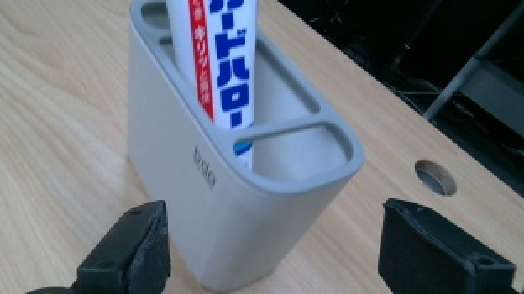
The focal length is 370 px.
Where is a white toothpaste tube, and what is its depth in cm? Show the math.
Location: (212, 21)
Edge pixels: (177, 63), (252, 63)
Size in the image = 252 - 177 = 75 px
True size ≈ 3.8 cm
Depth = focal length × true size / size in the image = 370 × 3.8 / 75 = 18.7 cm
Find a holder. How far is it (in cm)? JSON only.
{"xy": [244, 210], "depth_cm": 16.1}
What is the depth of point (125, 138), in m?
0.292
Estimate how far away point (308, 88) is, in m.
0.202
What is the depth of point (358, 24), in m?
1.936
